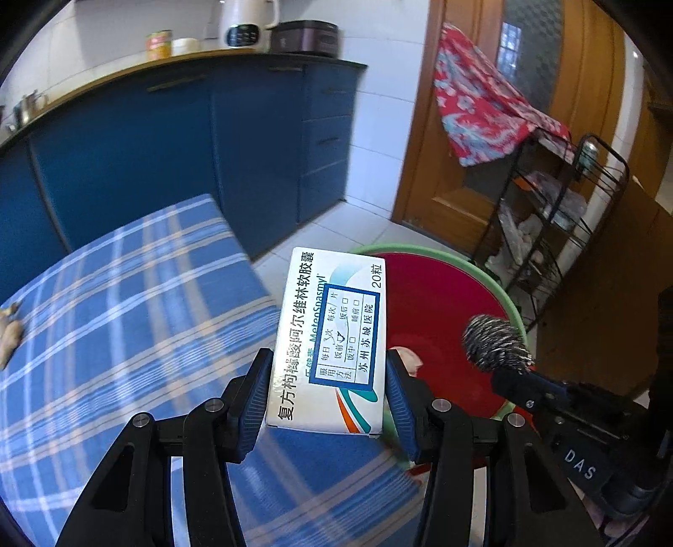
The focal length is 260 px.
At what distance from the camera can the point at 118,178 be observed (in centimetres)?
40.1

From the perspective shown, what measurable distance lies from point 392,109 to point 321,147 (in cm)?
38.2

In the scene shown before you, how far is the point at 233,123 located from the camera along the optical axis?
0.598m

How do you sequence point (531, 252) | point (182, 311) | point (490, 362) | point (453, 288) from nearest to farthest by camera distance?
point (490, 362) → point (182, 311) → point (453, 288) → point (531, 252)

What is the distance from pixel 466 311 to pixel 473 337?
0.612 feet

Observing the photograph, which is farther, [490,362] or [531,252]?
[531,252]

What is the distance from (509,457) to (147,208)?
0.731 meters

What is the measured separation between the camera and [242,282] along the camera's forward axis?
8.93 inches

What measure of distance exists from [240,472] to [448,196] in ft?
4.112

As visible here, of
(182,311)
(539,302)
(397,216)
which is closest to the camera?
(182,311)

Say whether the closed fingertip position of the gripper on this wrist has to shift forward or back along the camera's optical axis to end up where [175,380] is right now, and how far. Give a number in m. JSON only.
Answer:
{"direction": "forward", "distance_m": 0.026}

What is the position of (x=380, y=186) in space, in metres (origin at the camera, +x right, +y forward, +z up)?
(0.257, 1.253, 0.519)

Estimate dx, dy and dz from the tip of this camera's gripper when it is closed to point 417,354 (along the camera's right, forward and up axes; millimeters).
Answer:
(150, 292, -82)

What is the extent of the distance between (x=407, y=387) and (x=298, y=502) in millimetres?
102

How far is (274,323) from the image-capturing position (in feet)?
0.656

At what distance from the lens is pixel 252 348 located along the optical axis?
183mm

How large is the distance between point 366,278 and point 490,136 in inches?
36.48

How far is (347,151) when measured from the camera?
3.925 feet

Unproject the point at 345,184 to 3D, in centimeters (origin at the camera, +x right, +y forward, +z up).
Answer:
(7.9, 133.7, 56.2)

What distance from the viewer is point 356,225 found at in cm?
128.1

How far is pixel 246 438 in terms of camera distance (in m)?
0.071

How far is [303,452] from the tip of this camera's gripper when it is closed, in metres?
0.068

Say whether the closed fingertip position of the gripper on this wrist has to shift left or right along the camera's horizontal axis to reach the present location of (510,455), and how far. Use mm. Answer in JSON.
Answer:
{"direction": "right", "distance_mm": 51}

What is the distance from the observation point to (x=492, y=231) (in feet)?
3.290

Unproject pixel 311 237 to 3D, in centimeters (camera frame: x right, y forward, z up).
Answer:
(-8.8, 118.2, 22.8)

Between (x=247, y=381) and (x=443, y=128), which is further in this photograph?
(x=443, y=128)

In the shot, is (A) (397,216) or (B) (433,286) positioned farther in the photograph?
(A) (397,216)
